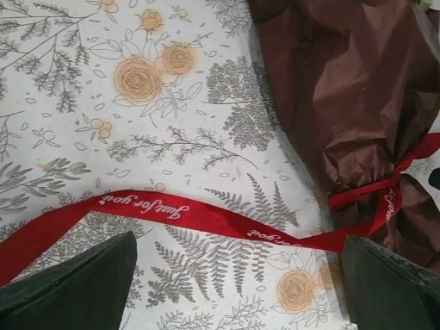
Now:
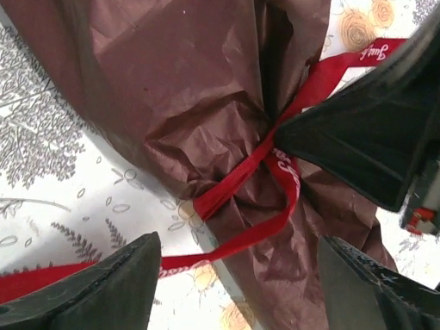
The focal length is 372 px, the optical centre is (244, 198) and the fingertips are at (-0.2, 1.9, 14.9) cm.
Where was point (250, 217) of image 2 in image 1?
[361, 217]
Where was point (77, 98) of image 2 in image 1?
[289, 118]
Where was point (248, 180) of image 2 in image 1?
[368, 191]
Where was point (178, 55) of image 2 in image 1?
[354, 110]
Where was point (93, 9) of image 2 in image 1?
[320, 78]
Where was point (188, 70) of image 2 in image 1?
[358, 119]
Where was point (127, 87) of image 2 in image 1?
[323, 120]
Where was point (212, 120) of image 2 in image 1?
[360, 151]
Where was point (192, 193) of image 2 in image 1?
[334, 190]
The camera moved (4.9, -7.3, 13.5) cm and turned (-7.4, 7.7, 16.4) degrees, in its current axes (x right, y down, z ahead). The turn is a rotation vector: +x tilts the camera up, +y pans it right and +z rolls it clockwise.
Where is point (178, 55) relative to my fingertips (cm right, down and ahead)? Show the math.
In image 1: (354, 110)
Lens distortion: small
Without the rotation = (354, 110) rotated by (7.4, -7.7, -16.4) degrees = (269, 40)
Shift in x = 269 − 178 = 91 px
Pixels from centre = 269 − 244 = 25 px
Depth = (focal length × move right − pixels from centre × move ahead) ÷ shift = (372 × 4.9 − 25 × 13.5) ÷ 91 = (1822.8 − 337.5) ÷ 91 = 1485.3 ÷ 91 = 16.3 cm
Right of the camera = (x − centre x) × depth ÷ focal length = (178 − 244) × 16.3 ÷ 372 = -2.9 cm
Down from the camera = (y − centre y) × depth ÷ focal length = (55 − 198) × 16.3 ÷ 372 = -6.3 cm
Offset = (right, down, depth) − fingertips = (-2.9, -6.3, 16.3) − (-0.2, 1.9, 14.9) = (-2.7, -8.2, 1.4) cm
If I closed now, would that point be between the fingertips? no
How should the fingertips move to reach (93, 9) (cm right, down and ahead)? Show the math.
In image 1: (320, 78)
Lens distortion: small
Without the rotation = (320, 78) rotated by (7.4, -7.7, -16.4) degrees = (227, 14)
Shift in x = 227 − 93 = 134 px
Pixels from centre = 227 − 244 = -17 px
Depth = (focal length × move right − pixels from centre × move ahead) ÷ shift = (372 × 4.9 − (-17) × 13.5) ÷ 134 = (1822.8 − (-229.5)) ÷ 134 = 2052.3 ÷ 134 = 15.3 cm
Right of the camera ≈ -6.3 cm
Down from the camera ≈ -7.9 cm
Offset = (right, down, depth) − fingertips = (-6.3, -7.9, 15.3) − (-0.2, 1.9, 14.9) = (-6.1, -9.8, 0.4) cm
If I closed now, would that point be between the fingertips? no
